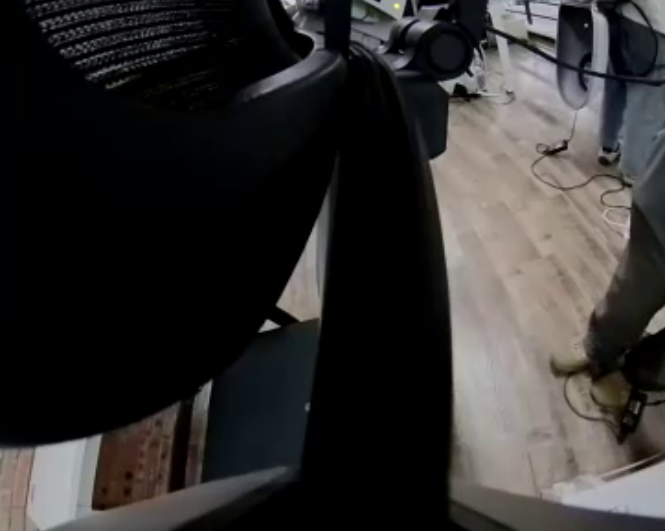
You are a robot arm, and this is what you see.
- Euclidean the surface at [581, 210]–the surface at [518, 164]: 49.2 cm
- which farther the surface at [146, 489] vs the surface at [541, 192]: the surface at [541, 192]
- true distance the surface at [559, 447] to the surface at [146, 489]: 180.5 cm
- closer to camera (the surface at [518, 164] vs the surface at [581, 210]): the surface at [581, 210]
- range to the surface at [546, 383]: 74.9 cm
